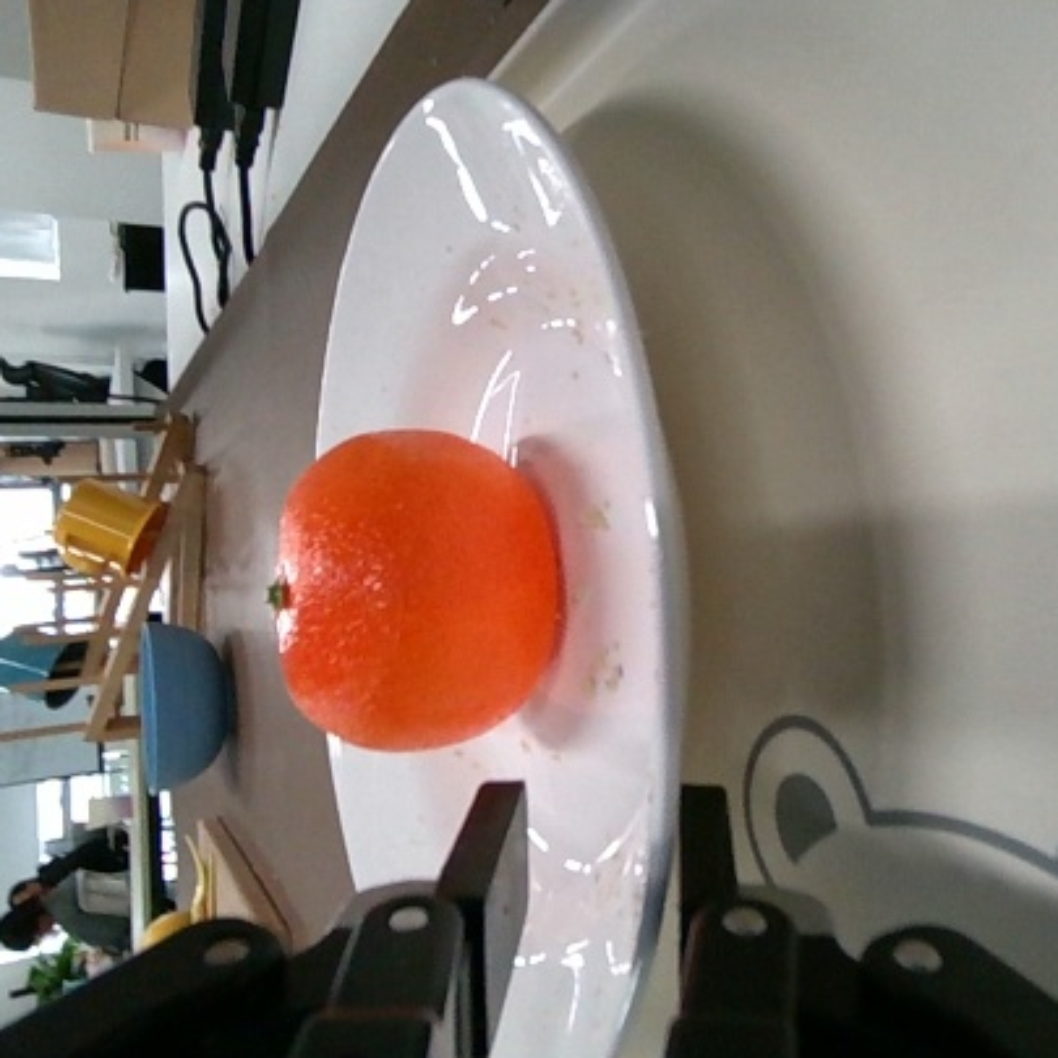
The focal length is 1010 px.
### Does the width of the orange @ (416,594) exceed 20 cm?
nope

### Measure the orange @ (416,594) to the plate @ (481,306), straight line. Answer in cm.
As the crow flies, the orange @ (416,594) to the plate @ (481,306) is 8 cm.

